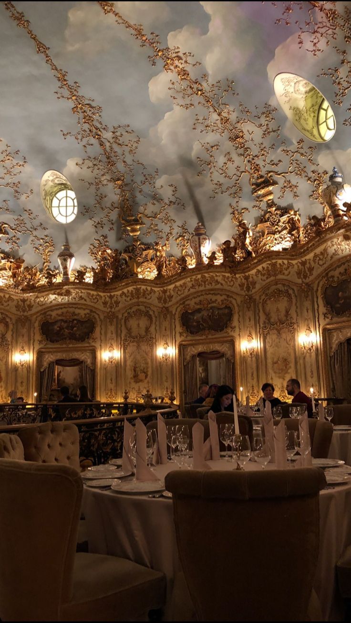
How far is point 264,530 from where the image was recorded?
186cm

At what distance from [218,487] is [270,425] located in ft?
7.22

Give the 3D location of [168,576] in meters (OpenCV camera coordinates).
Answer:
(-0.03, 1.31, 2.56)

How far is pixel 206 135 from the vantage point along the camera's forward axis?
13.1 metres

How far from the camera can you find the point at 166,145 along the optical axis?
538 inches

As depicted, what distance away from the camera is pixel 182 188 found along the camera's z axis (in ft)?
47.6

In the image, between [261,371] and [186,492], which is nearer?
[186,492]

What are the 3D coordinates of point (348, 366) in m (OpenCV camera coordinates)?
(3.91, 1.23, 11.70)

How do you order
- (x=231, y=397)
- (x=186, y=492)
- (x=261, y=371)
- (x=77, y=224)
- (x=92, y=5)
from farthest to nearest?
(x=77, y=224) > (x=261, y=371) > (x=231, y=397) > (x=92, y=5) > (x=186, y=492)

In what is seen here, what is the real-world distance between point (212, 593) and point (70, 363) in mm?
14871

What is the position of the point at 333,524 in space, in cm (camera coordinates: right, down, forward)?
(79, 107, 260)

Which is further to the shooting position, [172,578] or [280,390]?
[280,390]

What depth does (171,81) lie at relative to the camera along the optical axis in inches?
464

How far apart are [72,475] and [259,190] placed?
12063mm

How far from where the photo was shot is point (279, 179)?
12984 mm

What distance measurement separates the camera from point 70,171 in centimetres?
1521

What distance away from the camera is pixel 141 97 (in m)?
12.3

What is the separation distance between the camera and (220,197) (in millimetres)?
14219

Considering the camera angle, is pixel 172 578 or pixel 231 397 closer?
pixel 172 578

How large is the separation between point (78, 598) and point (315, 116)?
1153 centimetres

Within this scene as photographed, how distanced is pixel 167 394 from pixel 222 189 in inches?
233

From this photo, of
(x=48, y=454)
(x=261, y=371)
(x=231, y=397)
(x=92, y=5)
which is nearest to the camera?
(x=92, y=5)

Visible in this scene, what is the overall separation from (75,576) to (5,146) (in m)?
14.1
